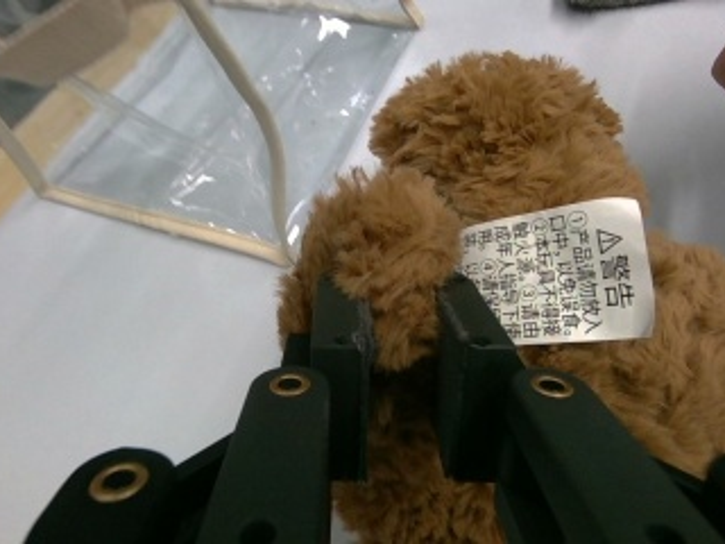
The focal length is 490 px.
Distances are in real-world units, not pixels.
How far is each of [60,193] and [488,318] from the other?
0.36m

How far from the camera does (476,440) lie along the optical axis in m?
0.08

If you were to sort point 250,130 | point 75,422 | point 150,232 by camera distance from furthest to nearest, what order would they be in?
point 250,130 → point 150,232 → point 75,422

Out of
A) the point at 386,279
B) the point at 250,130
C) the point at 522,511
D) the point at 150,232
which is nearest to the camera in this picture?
the point at 522,511

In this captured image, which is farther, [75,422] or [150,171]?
[150,171]

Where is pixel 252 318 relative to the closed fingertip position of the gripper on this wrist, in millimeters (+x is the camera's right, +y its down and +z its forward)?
(-70, 19, 168)

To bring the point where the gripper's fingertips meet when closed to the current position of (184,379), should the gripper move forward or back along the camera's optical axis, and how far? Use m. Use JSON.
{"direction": "forward", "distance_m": 0.152}

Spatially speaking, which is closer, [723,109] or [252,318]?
[252,318]

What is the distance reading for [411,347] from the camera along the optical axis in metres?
0.09

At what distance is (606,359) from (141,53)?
1.485 ft

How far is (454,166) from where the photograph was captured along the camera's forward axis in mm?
159

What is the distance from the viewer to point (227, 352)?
272mm

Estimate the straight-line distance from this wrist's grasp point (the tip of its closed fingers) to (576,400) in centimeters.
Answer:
5.3

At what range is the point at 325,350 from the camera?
0.247 ft

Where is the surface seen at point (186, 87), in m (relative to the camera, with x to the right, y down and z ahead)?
(-0.143, -0.150, 0.394)

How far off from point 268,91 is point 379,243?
323 millimetres

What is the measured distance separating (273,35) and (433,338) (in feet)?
1.32

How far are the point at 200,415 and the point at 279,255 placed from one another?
10.1 cm

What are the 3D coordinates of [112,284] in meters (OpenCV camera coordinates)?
(-0.158, 0.008, 0.303)

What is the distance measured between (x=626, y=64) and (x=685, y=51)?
0.04 meters

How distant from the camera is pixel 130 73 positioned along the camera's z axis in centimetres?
41.0

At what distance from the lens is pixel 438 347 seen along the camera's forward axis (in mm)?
92

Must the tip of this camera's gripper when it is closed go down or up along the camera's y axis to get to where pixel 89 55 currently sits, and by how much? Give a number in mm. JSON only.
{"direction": "up", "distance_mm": 98}

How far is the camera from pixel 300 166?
339mm

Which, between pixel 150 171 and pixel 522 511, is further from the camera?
pixel 150 171

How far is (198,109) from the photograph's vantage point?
37.9 cm

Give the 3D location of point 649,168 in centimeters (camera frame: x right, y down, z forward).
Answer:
(17.8, -6.4, 31.0)
